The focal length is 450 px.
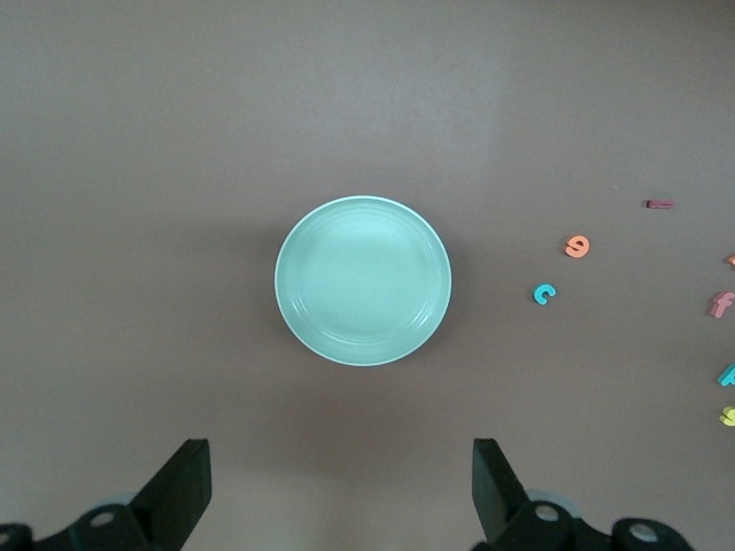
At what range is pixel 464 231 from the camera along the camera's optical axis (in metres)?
0.510

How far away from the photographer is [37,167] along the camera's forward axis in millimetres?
489

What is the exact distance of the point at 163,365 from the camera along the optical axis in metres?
0.548

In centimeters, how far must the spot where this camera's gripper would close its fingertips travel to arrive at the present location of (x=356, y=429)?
42.7

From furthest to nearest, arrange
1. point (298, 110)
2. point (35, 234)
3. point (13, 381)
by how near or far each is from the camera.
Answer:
1. point (13, 381)
2. point (35, 234)
3. point (298, 110)

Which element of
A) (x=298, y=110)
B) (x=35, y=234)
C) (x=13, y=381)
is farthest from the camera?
(x=13, y=381)

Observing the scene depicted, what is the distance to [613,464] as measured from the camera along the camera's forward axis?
23.08 inches

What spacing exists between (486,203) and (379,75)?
181 mm

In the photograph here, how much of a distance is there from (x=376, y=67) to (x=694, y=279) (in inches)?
17.49

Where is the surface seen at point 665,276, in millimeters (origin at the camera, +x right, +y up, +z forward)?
(349, 5, 524)

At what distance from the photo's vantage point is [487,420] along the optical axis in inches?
22.40

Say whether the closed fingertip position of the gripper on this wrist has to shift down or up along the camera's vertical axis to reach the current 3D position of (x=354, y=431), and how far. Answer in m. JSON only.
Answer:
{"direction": "down", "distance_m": 0.131}

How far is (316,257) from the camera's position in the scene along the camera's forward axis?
510 mm

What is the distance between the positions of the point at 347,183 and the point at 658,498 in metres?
0.591

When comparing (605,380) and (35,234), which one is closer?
(35,234)

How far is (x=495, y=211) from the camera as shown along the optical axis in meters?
0.505

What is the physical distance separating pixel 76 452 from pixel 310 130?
0.513 m

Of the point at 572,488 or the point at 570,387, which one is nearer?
the point at 570,387

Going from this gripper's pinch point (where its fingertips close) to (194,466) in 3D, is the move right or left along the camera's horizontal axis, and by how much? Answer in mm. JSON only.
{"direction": "left", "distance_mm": 44}

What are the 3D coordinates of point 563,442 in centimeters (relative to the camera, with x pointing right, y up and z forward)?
(25.1, -21.2, 57.8)

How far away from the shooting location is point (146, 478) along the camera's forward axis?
0.587m

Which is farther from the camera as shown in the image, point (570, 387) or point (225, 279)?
point (570, 387)

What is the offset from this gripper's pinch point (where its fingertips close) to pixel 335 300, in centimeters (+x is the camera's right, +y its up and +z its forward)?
(-3.1, 3.9, 35.8)

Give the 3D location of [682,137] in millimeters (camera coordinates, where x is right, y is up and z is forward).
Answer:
(343, 158, 485)

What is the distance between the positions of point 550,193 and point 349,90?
250 millimetres

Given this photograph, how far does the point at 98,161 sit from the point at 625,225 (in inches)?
23.58

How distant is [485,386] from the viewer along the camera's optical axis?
55.7cm
